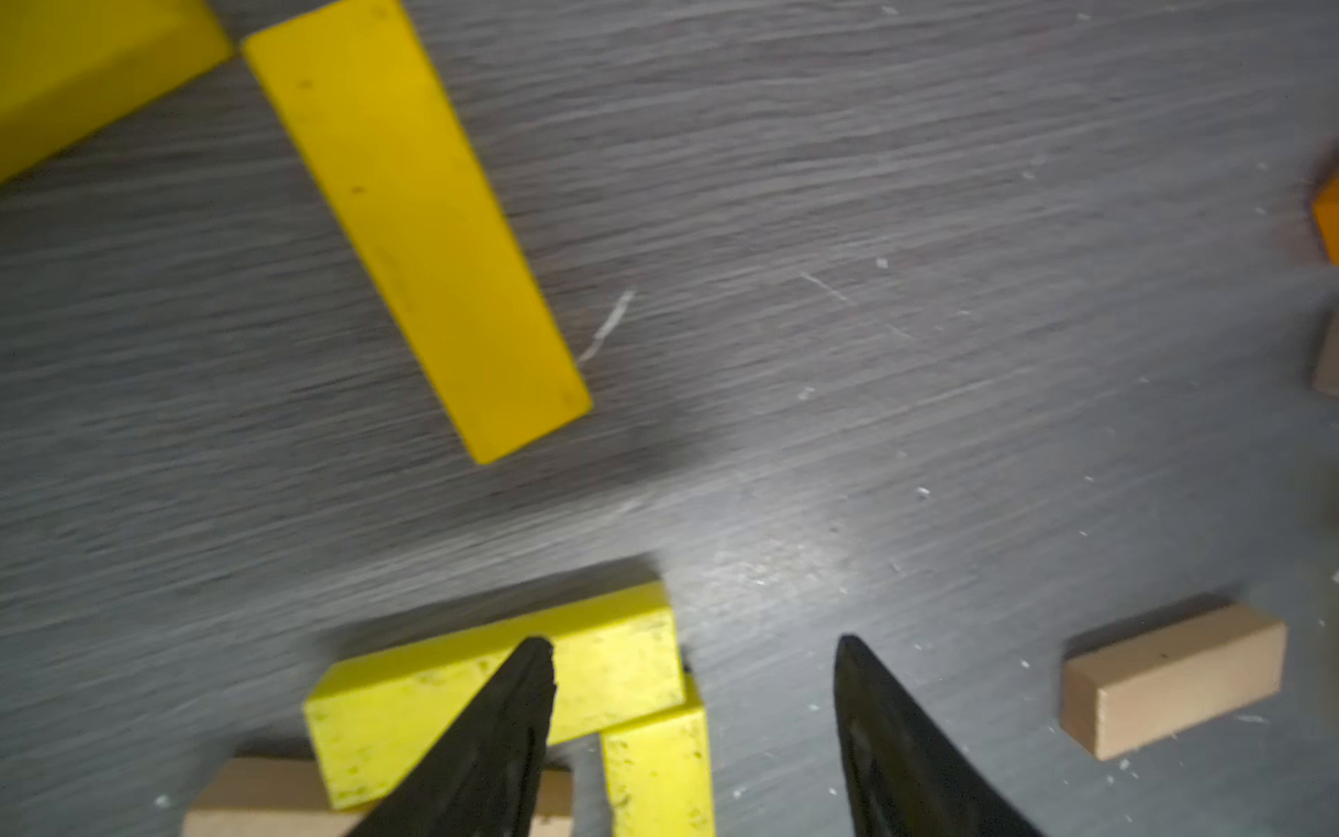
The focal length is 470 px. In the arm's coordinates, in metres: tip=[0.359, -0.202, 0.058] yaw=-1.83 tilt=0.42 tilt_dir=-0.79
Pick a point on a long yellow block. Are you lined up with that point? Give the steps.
Long yellow block: at (657, 757)
Where the gripper would land: (655, 590)
Gap right in the image ≈ 0.000 m
Gap up in the image ≈ -0.043 m
Image right, in the arm's axes = (cos(yaw), sin(yaw)) = (cos(-1.83), sin(-1.83)) = (-0.256, -0.967)
Image up, in the arm's axes = (-sin(yaw), cos(yaw)) = (0.967, -0.256)
Move = gap right × image right + gap up × image up = 0.000 × (-0.256, -0.967) + (-0.043) × (0.967, -0.256) = (-0.042, 0.011) m
Target = tip + move = (0.359, -0.202) + (-0.042, 0.011) = (0.317, -0.191) m
Distance to move = √((-0.042)² + 0.011²) = 0.043 m
Lined up (within 0.02 m)? 0.043 ≥ 0.02, so no
